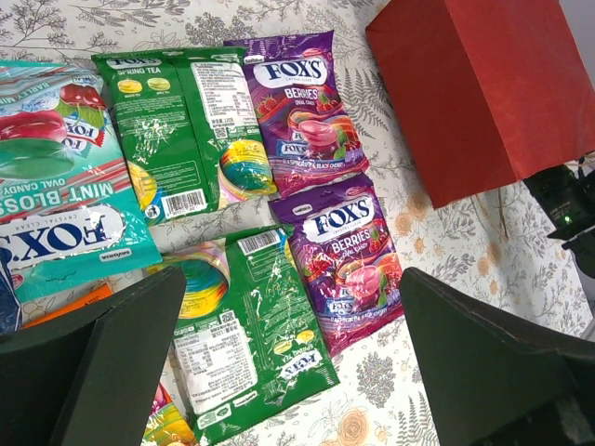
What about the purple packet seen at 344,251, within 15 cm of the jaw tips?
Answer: no
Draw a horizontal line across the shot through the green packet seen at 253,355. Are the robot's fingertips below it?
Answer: no
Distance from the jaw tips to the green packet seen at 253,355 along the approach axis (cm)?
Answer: roughly 3.3 cm
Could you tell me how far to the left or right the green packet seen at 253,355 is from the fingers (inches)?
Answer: 1.4 in left
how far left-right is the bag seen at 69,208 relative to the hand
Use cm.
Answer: 16.5 cm left
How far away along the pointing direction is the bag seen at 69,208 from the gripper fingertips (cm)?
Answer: roughly 9.8 cm
